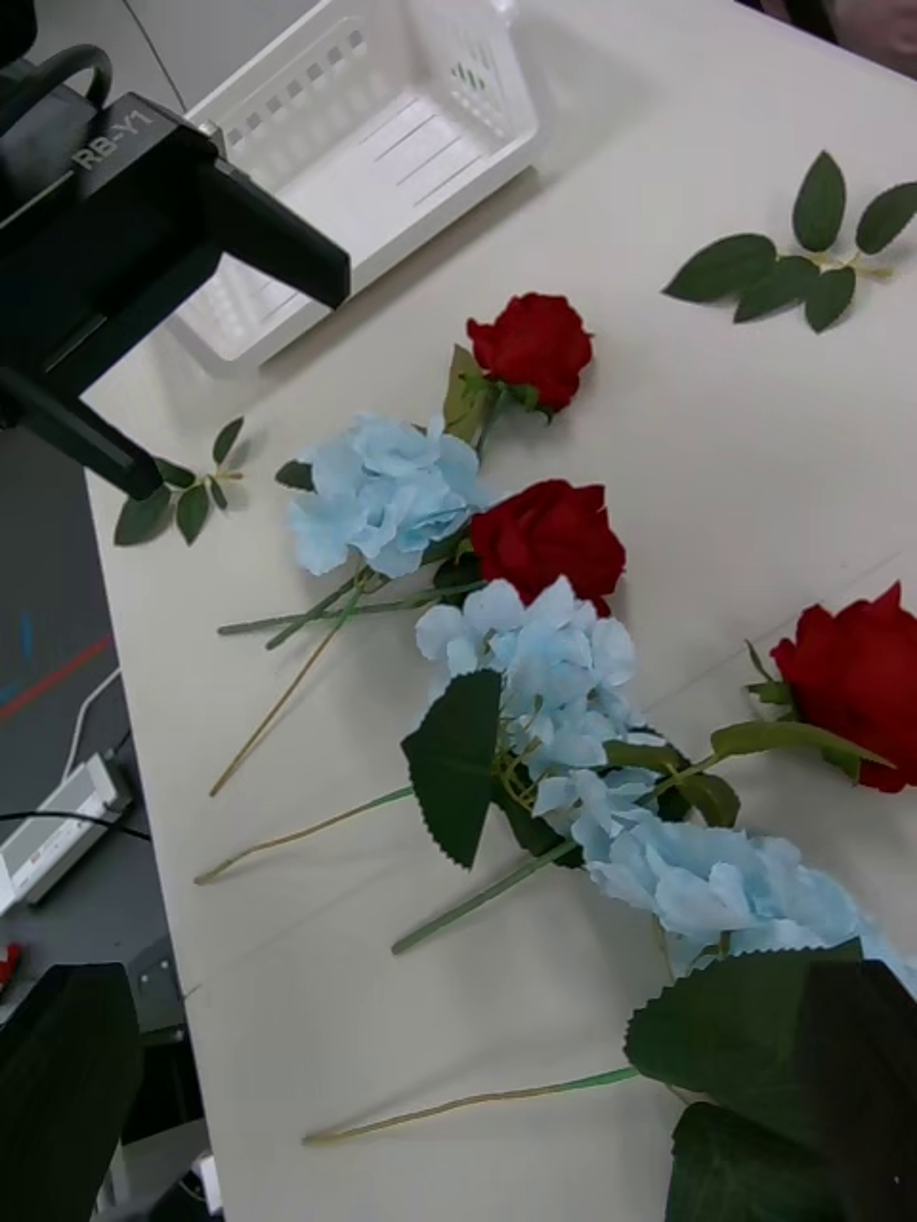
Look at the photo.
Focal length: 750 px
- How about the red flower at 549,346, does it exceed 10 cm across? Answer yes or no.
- No
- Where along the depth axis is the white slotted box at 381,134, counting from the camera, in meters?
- 0.764 m
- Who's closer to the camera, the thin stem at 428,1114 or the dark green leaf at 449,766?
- The dark green leaf
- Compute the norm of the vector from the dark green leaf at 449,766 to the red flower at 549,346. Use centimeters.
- 31.0 cm
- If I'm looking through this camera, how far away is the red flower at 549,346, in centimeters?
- 49.5 cm
